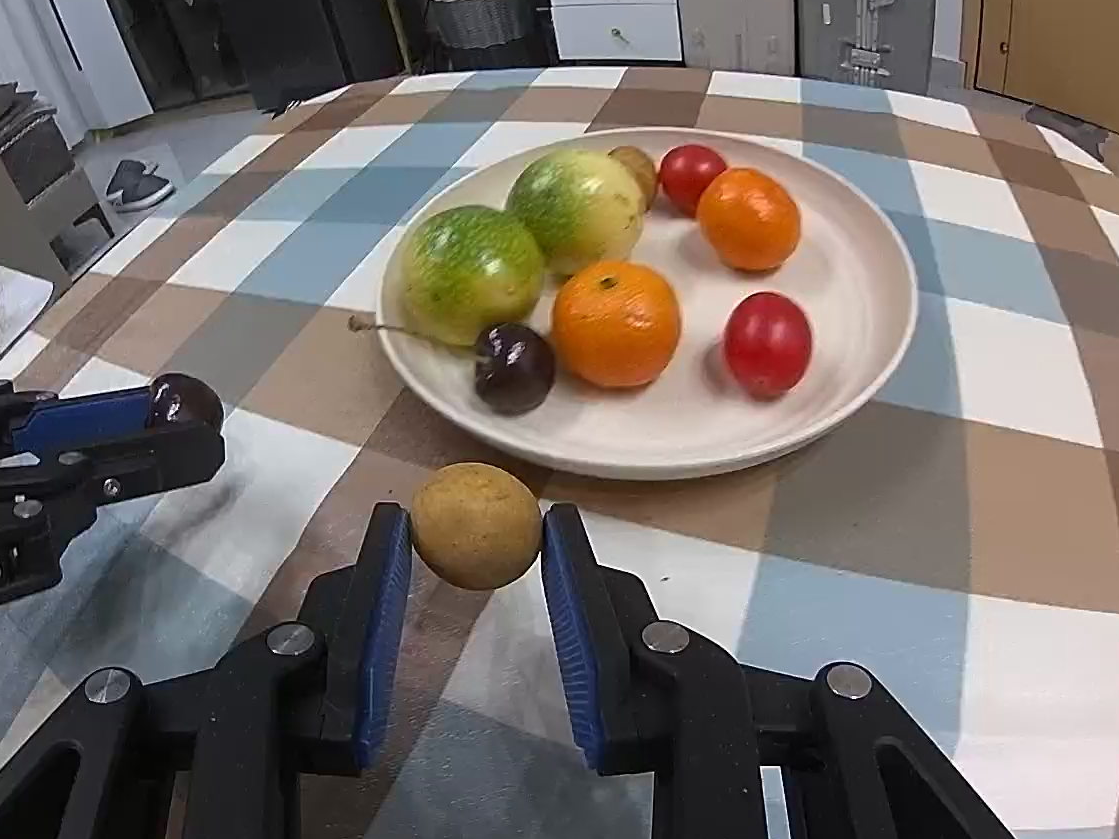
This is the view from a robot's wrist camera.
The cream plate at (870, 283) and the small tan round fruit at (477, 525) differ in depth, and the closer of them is the small tan round fruit.
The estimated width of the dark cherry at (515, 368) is 2.7 centimetres.
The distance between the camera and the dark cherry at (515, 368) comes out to 20.0 centimetres.
